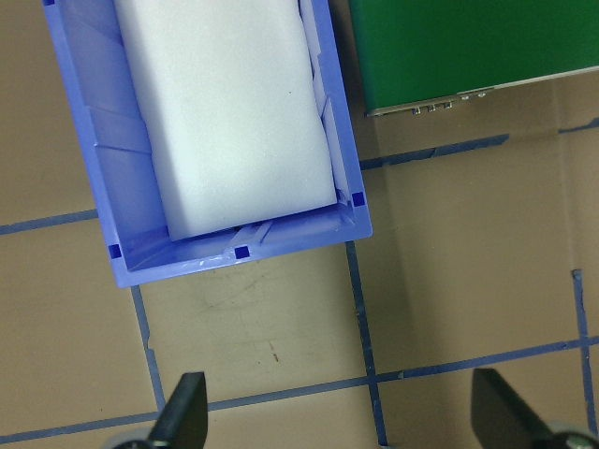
the point at (168, 141) camera distance (centimetres) ... 42.5
distance from camera to the point at (473, 295) (centimetres) ... 47.9
camera depth of the point at (402, 228) (centimetres) ... 47.1
estimated depth of the point at (216, 207) (centimetres) ... 43.2
the point at (485, 293) camera distance (centimetres) ... 47.9
